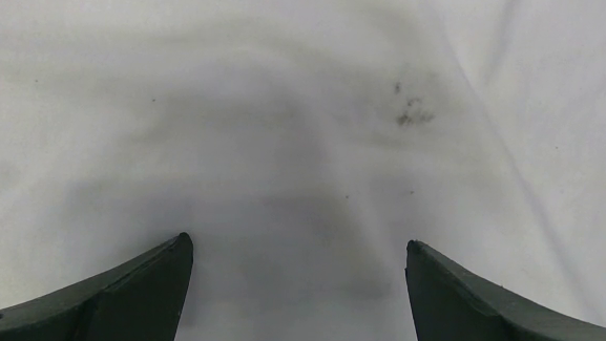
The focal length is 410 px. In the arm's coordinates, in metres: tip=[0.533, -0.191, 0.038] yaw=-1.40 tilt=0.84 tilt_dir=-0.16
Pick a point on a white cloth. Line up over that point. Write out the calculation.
White cloth: pixel (311, 108)
Spot straight below the gripper: (283, 238)
Gap right in the image ≈ 0.011 m
Gap up in the image ≈ 0.053 m
Image right, in the arm's axes = (cos(yaw), sin(yaw)) = (cos(-1.40), sin(-1.40)) = (0.170, -0.985)
Image up, in the arm's axes = (-sin(yaw), cos(yaw)) = (0.985, 0.170)
Move = gap right × image right + gap up × image up = 0.011 × (0.170, -0.985) + 0.053 × (0.985, 0.170) = (0.054, -0.002) m
New position = tip + move = (0.533, -0.191) + (0.054, -0.002) = (0.587, -0.193) m
Length of the move = √(0.054² + (-0.002)²) = 0.054 m
Lined up to begin with (within 0.02 m)? 0.054 ≥ 0.02, so no
